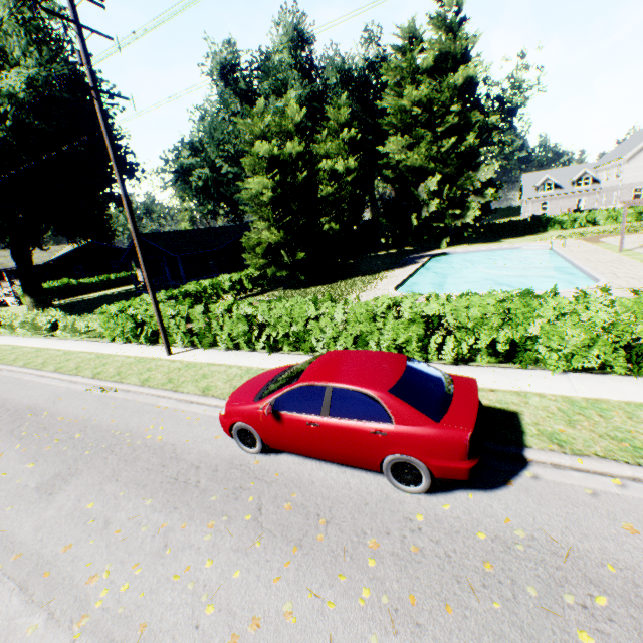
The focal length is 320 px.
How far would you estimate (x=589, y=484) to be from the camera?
15.0ft

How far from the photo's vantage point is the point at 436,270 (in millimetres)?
33656

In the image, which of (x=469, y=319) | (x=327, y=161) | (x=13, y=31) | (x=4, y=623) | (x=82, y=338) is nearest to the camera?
(x=4, y=623)

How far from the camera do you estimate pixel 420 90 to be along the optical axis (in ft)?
110

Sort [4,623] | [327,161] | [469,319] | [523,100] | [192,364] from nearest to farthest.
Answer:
[4,623], [469,319], [192,364], [327,161], [523,100]

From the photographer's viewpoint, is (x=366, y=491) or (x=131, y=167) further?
(x=131, y=167)

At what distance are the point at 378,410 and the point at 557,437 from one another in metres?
3.23

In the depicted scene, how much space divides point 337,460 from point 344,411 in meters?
0.95

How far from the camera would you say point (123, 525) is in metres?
4.95

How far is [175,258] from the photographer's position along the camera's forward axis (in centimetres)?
3766

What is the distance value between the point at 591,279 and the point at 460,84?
27.2 m

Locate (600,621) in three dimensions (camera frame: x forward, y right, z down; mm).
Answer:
(3092, 2681, 2884)

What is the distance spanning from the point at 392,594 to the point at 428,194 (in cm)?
3702

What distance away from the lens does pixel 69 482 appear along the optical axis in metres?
6.09

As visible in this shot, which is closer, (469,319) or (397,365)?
(397,365)

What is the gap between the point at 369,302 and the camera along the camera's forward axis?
29.6 feet

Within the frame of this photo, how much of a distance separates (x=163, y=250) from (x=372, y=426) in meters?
29.9

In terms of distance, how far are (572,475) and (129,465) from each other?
770 cm

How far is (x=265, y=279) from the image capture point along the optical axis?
2583 cm

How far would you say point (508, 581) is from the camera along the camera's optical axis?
11.6 feet

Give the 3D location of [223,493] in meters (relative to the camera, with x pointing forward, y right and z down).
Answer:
(5.31, -1.62, 2.85)

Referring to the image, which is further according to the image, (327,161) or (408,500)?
(327,161)

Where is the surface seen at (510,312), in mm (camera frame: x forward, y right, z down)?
(7543, 4443, -200)
